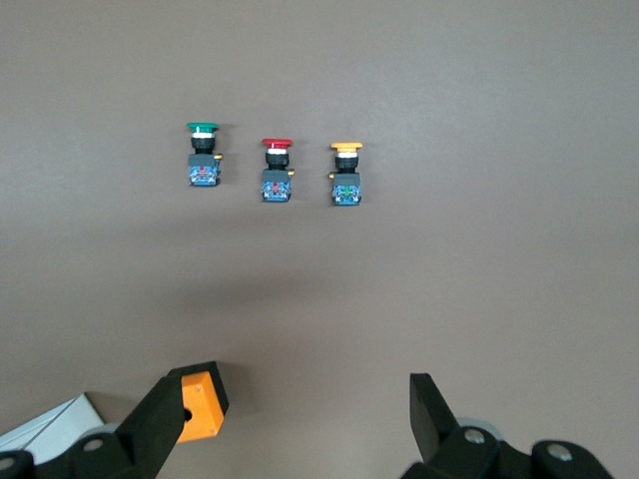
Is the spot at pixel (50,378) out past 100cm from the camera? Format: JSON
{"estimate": false}

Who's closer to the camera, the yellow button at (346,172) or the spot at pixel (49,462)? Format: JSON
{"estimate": "spot at pixel (49,462)"}

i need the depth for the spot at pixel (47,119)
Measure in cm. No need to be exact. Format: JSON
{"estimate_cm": 50}

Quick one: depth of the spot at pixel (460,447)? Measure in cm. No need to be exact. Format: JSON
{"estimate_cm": 10}

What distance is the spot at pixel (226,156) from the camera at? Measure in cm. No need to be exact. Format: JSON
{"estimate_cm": 51}

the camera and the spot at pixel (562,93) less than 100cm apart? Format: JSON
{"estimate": true}

